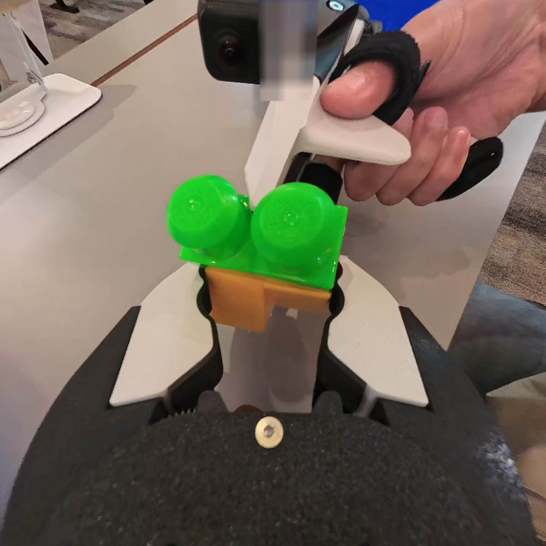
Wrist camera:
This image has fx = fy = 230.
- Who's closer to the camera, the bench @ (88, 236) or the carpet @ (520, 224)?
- The bench.
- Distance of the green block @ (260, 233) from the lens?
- 7.0 cm.
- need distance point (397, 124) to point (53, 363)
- 29.8 cm.
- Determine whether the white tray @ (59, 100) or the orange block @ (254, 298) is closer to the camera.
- The orange block.
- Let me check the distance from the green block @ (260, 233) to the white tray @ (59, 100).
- 51.7 cm.
